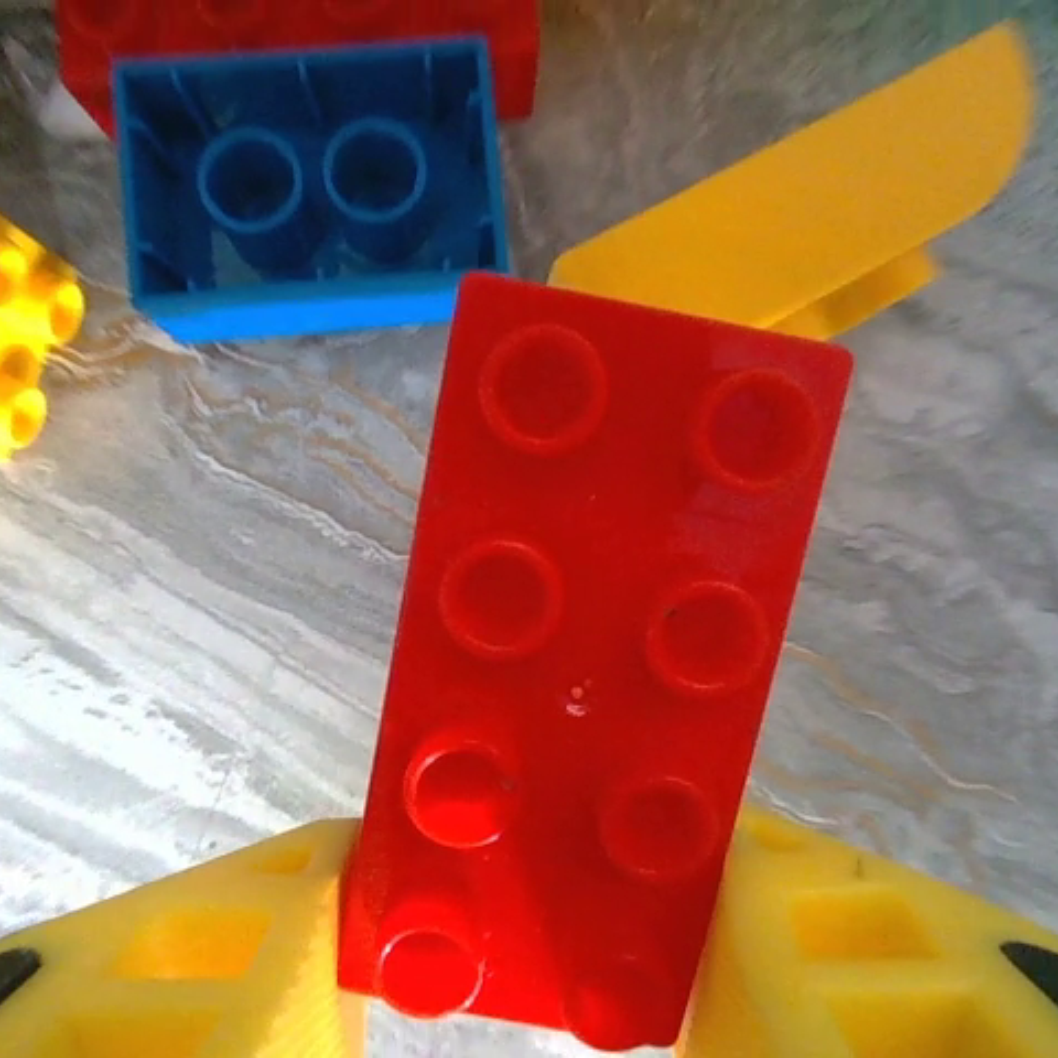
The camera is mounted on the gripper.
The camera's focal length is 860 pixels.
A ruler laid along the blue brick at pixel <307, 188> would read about 48 mm.
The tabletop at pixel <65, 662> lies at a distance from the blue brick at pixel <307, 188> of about 78 mm.
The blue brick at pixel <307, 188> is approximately 34 mm in width.
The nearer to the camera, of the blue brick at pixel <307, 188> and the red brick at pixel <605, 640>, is the red brick.
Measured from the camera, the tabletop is 129 mm away.
